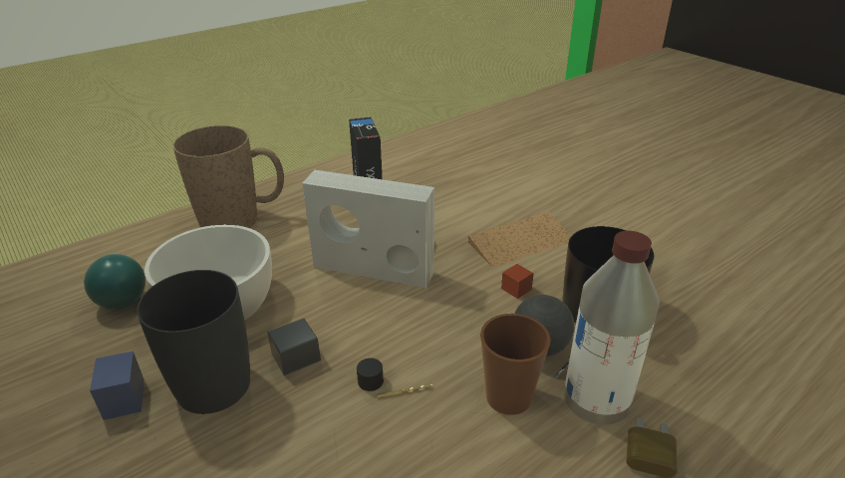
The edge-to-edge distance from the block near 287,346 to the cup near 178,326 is 2.6 cm.
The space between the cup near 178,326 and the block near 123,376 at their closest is 2.7 cm.
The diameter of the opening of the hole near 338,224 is 5.5 cm.
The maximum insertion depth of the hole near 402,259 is 0.7 cm.
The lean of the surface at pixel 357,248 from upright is 0°.
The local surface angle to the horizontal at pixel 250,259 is 73°.
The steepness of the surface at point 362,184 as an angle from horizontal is 0°.
